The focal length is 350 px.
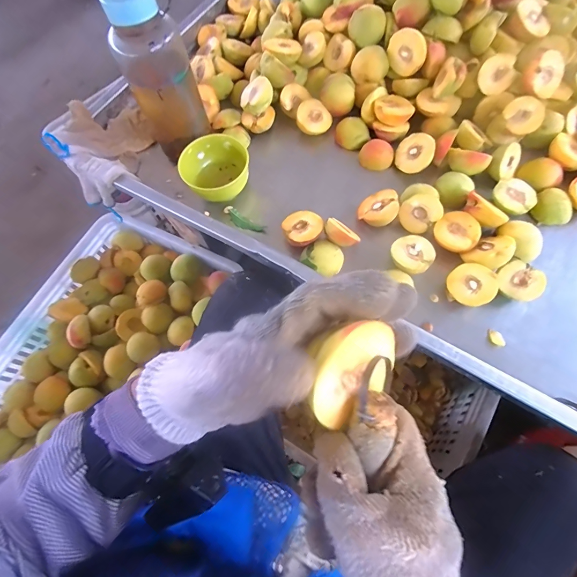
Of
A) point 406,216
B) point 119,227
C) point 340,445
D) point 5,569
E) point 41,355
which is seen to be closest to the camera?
point 340,445

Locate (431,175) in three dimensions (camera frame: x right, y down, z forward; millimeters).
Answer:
(245, -193, 596)

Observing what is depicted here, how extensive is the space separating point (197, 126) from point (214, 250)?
228 mm

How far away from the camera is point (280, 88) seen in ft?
2.076

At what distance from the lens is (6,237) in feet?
3.693

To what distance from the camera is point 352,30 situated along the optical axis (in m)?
0.604

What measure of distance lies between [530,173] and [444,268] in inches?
8.78

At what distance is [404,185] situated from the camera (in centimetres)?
59.5

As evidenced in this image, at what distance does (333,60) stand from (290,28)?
0.114 meters

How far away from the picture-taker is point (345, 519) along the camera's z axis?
0.602ft

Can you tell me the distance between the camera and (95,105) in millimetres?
636

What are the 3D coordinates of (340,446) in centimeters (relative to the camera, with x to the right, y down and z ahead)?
(2.9, 9.0, 19.8)

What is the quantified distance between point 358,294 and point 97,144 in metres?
0.607

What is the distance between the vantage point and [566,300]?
49.3cm

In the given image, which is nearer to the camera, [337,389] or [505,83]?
[337,389]

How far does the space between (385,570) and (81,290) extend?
73.2 centimetres

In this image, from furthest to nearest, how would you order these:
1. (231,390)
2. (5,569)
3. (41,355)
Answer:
(41,355), (5,569), (231,390)

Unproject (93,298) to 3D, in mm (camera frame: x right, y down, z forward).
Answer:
(-393, 20, 703)

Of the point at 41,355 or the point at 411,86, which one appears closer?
the point at 411,86

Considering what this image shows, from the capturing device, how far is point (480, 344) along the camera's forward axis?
0.480m

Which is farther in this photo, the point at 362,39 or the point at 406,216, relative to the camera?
the point at 362,39

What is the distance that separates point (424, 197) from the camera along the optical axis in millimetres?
519

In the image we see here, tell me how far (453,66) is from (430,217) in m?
0.248
